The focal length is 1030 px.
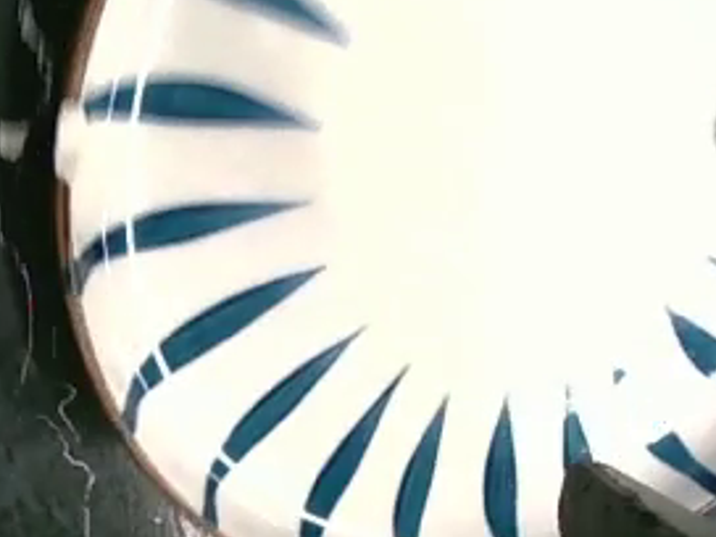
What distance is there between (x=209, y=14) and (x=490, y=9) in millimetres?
60

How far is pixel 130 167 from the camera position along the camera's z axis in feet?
0.572

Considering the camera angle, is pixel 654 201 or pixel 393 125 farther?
pixel 654 201

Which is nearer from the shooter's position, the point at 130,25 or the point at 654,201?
the point at 130,25

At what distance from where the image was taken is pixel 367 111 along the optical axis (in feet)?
0.668

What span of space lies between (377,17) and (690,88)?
3.17 inches

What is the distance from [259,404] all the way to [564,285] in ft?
0.259

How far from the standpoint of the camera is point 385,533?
23.1 centimetres

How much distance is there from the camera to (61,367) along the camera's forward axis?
198 millimetres

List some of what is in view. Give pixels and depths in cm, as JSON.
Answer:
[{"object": "striped plate", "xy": [485, 101], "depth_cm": 21.4}]

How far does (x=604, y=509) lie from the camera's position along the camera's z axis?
0.131 m

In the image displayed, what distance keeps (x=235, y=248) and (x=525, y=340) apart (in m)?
0.080

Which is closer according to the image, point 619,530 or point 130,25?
point 619,530

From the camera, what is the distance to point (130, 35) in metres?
0.164

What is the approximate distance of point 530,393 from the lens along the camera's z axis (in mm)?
247

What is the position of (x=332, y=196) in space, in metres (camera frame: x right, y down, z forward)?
(-0.005, -0.014, 0.207)

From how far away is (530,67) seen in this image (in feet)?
0.706

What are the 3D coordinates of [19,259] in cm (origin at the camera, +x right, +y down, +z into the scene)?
(-6.2, -0.2, 18.3)
